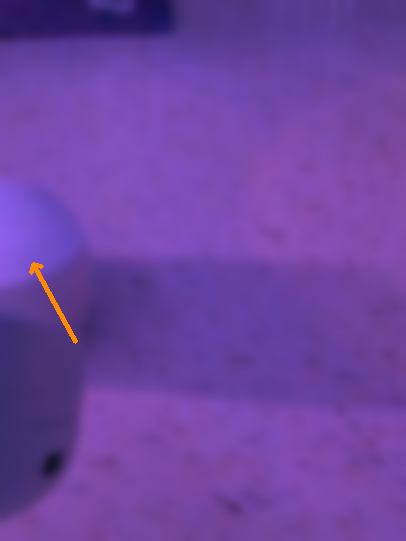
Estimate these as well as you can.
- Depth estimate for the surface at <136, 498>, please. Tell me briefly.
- About 13.5 cm.
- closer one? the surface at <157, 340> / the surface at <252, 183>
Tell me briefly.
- The surface at <157, 340> is closer to the camera.
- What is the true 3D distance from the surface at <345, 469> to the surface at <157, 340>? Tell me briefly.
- Somewhere around 5.8 cm.
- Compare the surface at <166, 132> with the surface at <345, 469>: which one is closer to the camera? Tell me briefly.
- Going with the surface at <345, 469>.
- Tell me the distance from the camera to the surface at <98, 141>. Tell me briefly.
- The surface at <98, 141> sits about 28.6 cm away.
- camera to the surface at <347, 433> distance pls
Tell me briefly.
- Close to 15.0 cm.
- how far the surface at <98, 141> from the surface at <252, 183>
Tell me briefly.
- About 6.8 cm, straight-line.
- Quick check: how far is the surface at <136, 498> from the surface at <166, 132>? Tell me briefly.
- Looks like 18.1 cm.
